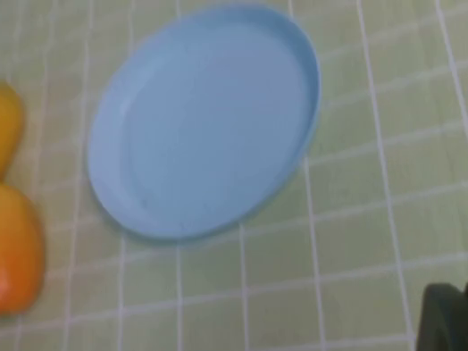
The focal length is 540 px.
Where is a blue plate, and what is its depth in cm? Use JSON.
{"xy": [205, 120], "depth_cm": 41.4}
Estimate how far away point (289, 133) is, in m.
0.373
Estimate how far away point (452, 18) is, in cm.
35.2
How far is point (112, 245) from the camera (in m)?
0.417
